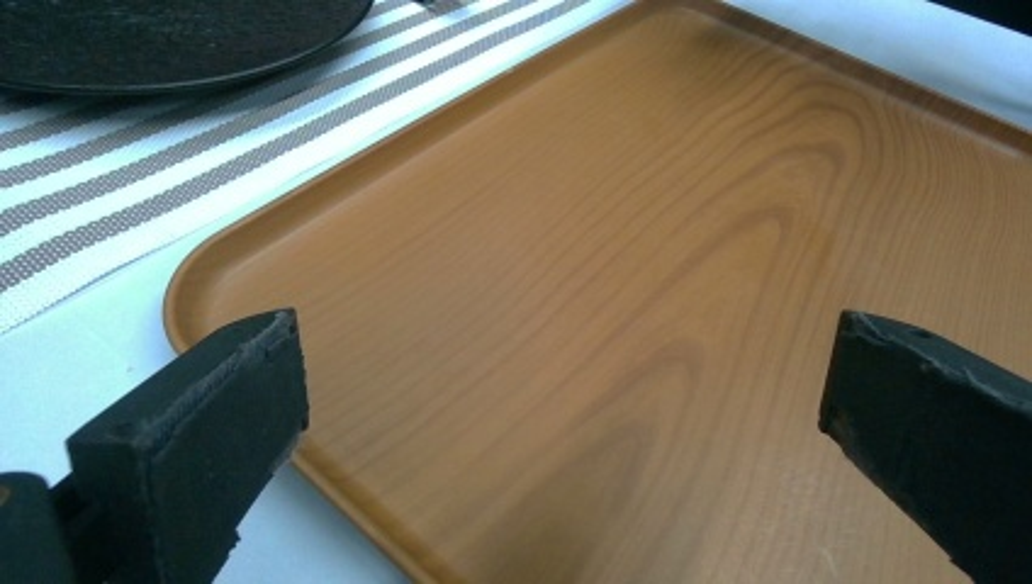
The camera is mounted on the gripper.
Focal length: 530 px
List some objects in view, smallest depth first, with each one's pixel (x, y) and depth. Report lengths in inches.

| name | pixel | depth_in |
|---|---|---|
| brown wooden tray | [575, 319] | 7.3 |
| striped placemat | [91, 186] | 7.7 |
| black pan | [103, 47] | 9.3 |

